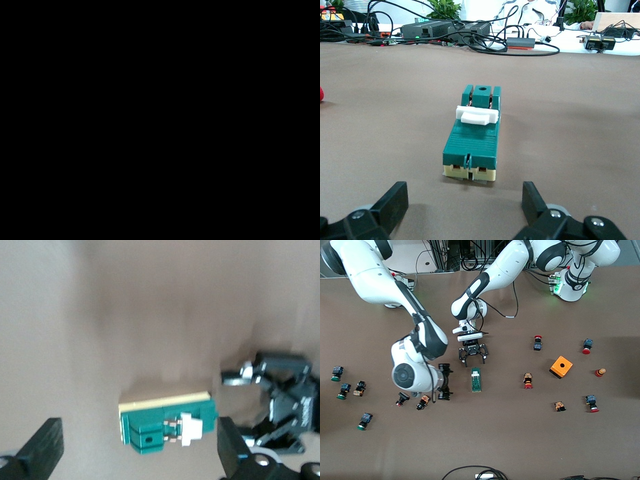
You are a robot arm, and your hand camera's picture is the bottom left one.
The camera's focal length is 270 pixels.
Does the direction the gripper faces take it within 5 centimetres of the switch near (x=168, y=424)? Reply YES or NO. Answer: NO.
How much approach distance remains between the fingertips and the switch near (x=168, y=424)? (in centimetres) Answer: About 14.4 centimetres.
